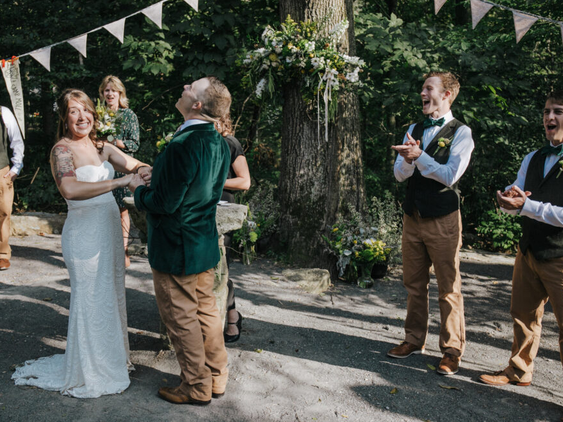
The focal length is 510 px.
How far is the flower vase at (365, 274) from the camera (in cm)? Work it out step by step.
Edges: (365, 263), (365, 288)
Real size ≈ 32.4 cm
Size in the image = 288 - 263 = 25 px
Depth = focal length * real size / size in the image = 510 * 32.4 / 25 = 661.0 cm
